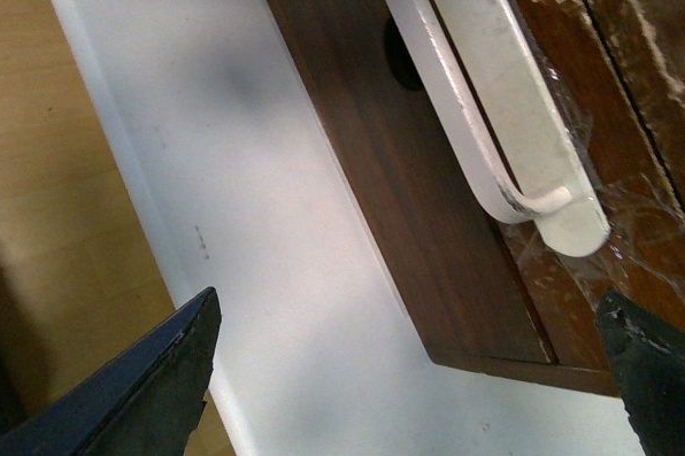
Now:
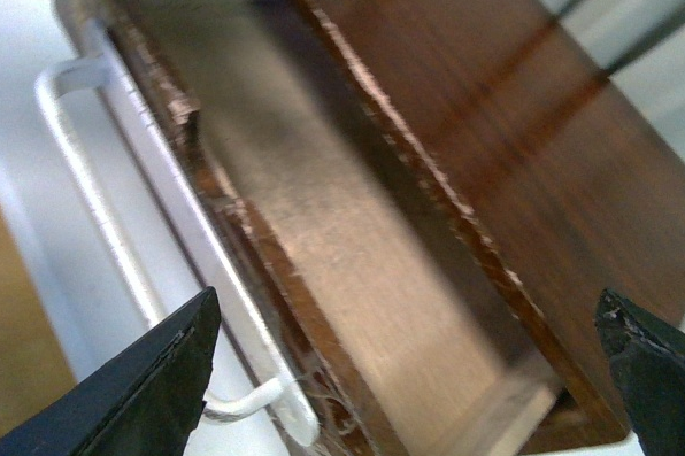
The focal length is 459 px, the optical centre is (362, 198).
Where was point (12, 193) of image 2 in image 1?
[70, 0]
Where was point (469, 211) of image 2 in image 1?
[684, 89]
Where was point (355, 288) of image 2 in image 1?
hidden
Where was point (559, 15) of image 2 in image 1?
out of view
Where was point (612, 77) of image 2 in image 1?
out of view
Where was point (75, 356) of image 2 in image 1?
[137, 194]
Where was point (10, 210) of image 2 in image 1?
[69, 20]
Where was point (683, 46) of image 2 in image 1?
out of view
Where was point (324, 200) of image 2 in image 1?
hidden
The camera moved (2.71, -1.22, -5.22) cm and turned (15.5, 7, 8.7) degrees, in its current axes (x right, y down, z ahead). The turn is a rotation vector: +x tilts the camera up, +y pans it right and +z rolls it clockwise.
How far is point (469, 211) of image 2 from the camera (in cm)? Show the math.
Same point in image 1: (684, 89)
Lens distortion: small
Corrected for the turn = (684, 89) rotated by (-15.5, -7, -8.7) degrees = (588, 180)
Parallax in x = 588 - 469 = 119 px
Pixels from centre = 588 - 362 = 226 px
Depth = (focal length * move right - pixels from centre * move ahead) / parallax = (459 * 2.71 - 226 * (-5.22)) / 119 = (1243.89 - (-1179.72)) / 119 = 2423.61 / 119 = 20.4 cm
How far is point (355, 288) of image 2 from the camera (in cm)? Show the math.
Same point in image 1: hidden, so can't triangulate
Depth by eye: about 25.2 cm
